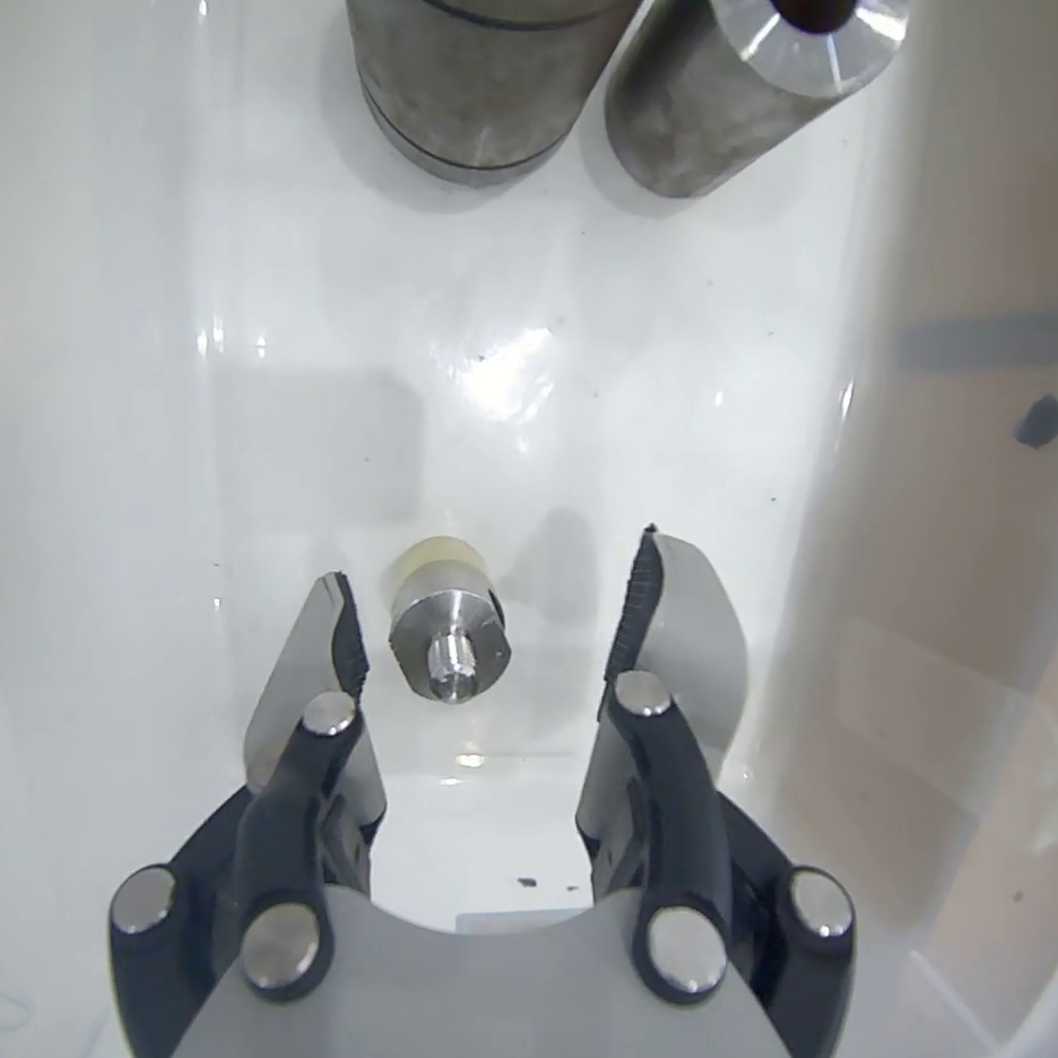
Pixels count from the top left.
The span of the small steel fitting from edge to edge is 0.024 meters.
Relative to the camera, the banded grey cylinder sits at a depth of 0.086 meters.
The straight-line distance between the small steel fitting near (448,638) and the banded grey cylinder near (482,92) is 0.095 meters.
